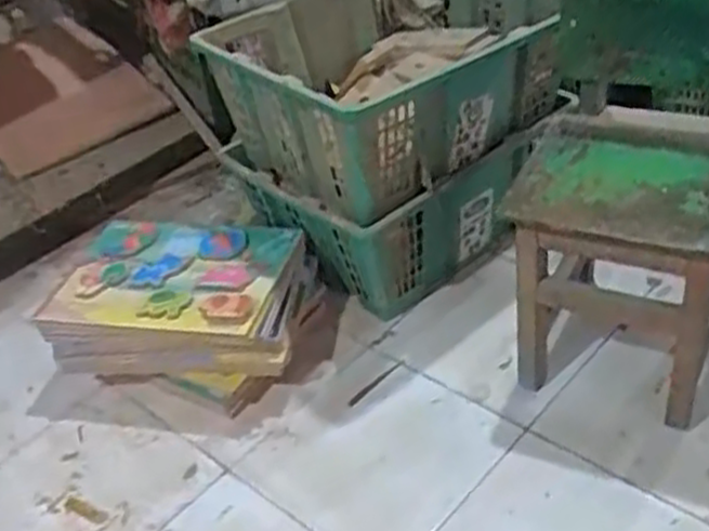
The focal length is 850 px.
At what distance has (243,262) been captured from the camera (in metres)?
1.30

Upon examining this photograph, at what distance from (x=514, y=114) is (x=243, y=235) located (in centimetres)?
47.4

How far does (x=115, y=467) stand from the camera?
48.94 inches

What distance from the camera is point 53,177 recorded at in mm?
1774

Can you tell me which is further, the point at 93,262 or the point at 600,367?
the point at 93,262

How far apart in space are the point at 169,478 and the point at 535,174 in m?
0.66

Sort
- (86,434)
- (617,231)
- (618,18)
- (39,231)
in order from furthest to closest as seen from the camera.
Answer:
(39,231)
(86,434)
(618,18)
(617,231)

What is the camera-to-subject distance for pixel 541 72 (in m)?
1.29

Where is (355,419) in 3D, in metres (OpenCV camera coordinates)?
(0.002, 0.222, 1.228)

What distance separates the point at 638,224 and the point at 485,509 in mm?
406

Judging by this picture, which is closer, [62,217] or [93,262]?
[93,262]

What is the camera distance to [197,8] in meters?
1.45

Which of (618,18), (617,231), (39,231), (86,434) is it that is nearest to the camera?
(617,231)

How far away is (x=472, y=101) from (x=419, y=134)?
9.5 cm

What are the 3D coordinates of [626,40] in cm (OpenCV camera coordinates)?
(37.8, -31.3, 117.4)

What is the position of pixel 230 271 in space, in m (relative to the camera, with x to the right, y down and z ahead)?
(-0.186, 0.010, 1.284)

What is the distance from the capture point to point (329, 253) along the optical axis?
1.35 meters

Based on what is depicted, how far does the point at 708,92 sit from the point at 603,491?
1.791ft

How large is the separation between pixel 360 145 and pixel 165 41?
2.283 ft

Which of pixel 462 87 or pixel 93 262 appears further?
pixel 93 262

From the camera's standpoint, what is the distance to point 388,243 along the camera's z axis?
130.5 cm

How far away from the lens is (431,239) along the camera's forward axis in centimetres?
136.2

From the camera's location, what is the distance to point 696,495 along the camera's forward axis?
1047 millimetres
